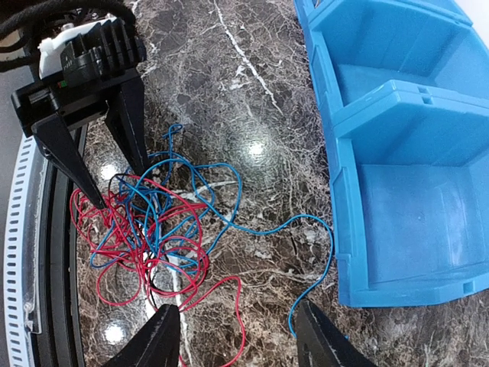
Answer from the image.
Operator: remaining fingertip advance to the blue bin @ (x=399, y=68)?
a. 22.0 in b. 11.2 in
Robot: b.
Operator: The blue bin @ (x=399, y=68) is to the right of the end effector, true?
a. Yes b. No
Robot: a.
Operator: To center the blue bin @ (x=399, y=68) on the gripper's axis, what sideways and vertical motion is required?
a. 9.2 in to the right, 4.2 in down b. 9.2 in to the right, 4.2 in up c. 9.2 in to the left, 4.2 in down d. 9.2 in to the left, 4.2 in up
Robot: b.
